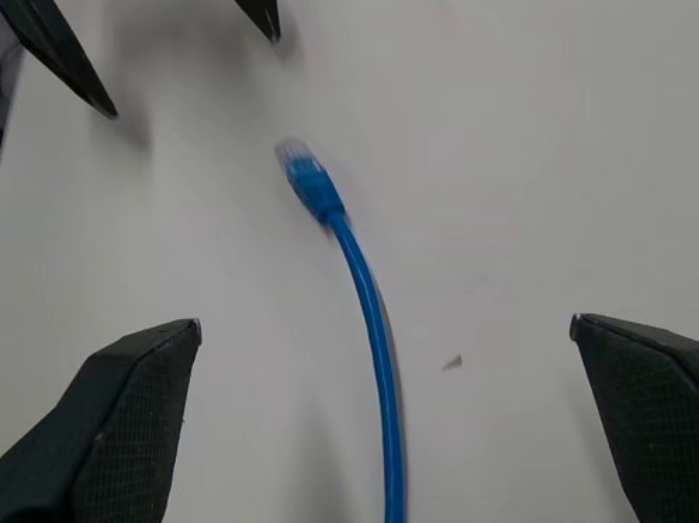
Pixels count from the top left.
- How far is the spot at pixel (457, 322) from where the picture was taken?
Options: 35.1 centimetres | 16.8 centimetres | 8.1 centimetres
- 16.8 centimetres
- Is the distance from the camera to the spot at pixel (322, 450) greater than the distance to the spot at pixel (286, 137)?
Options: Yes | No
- No
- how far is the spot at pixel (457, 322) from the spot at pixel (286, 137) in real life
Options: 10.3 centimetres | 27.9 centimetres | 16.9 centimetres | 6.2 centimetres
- 10.3 centimetres
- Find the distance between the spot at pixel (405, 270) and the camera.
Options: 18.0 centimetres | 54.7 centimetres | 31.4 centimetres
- 18.0 centimetres
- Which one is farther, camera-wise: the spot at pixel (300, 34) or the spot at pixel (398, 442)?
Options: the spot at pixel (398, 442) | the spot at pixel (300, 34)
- the spot at pixel (300, 34)
